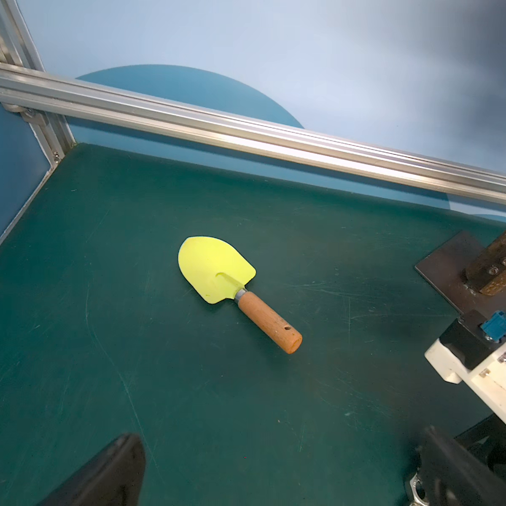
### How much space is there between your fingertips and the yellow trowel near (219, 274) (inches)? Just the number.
10

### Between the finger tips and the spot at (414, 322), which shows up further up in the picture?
the spot at (414, 322)

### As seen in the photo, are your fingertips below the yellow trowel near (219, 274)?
yes

